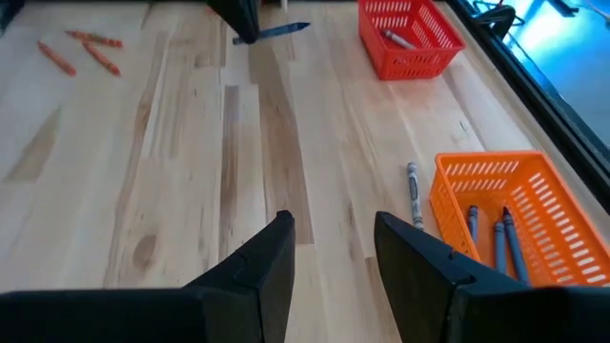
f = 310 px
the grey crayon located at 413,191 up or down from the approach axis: down
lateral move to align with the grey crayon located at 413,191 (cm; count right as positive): 9.7
